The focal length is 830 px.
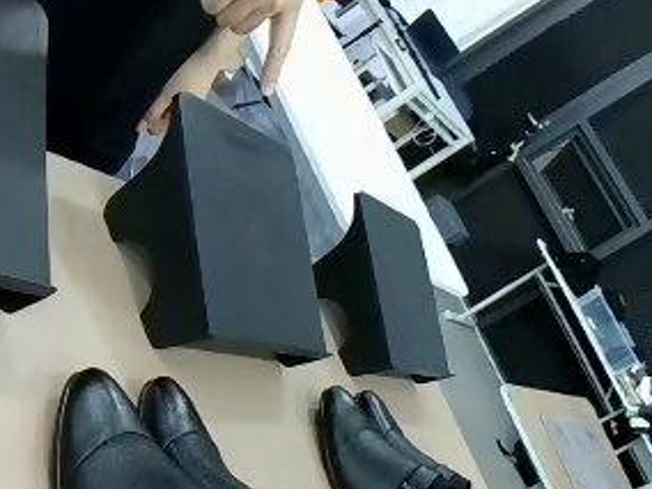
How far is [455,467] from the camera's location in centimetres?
118.4

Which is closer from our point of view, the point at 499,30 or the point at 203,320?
the point at 203,320

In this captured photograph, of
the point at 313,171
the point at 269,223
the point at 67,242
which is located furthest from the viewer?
the point at 313,171

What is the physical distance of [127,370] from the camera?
2.211ft

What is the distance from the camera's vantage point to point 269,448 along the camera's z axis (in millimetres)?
791

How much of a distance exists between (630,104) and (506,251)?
4.061ft

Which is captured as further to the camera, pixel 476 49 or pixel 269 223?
pixel 476 49

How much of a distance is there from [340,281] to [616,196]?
4.236 metres

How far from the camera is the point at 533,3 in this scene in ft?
17.319

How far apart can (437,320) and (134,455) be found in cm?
73.2

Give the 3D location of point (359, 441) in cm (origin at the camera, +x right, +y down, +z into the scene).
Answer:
(3.5, 20.9, 86.8)

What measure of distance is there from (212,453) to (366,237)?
510 millimetres

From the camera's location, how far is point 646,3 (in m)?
5.034

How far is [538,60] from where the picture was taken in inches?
210.51

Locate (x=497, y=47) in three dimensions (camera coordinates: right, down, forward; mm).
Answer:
(1142, -1364, 5498)

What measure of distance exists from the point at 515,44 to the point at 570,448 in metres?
3.748

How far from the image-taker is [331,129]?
1.658 meters

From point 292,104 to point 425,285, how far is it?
20.11 inches

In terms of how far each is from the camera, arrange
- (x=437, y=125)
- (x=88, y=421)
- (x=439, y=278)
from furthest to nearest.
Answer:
(x=437, y=125)
(x=439, y=278)
(x=88, y=421)

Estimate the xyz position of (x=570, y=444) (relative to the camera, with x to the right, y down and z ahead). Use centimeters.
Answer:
(71.3, 57.5, 230.4)

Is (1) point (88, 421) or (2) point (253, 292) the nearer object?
(1) point (88, 421)

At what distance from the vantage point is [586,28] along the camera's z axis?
17.094 feet

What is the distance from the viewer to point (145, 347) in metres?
0.713
